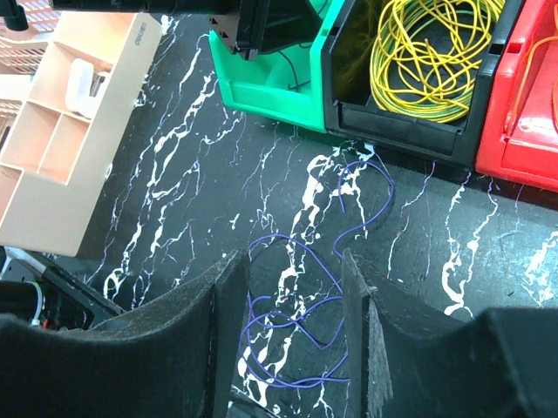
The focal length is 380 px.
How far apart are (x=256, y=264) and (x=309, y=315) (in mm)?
70

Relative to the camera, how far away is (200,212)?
0.398 metres

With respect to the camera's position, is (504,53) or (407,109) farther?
(407,109)

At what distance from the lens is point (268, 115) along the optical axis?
1.131ft

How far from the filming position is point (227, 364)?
11.3 centimetres

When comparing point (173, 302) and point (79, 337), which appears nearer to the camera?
point (79, 337)

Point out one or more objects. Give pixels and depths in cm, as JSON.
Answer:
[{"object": "red bin", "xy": [553, 166], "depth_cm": 20.7}, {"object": "dark marbled table", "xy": [196, 174], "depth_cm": 41.7}]

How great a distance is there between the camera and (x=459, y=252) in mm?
259

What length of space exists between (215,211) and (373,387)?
32.4cm

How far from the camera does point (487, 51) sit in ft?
0.683

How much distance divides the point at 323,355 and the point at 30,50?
0.551 meters

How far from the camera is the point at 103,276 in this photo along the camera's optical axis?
44.9 cm

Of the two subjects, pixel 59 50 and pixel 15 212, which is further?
pixel 59 50

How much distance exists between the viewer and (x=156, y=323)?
2.99 inches

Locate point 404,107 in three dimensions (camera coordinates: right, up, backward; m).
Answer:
(0.098, 0.080, -0.290)

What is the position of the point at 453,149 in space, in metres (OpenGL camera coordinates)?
(0.117, 0.040, -0.242)

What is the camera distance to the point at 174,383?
0.069 meters

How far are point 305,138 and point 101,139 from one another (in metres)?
0.276
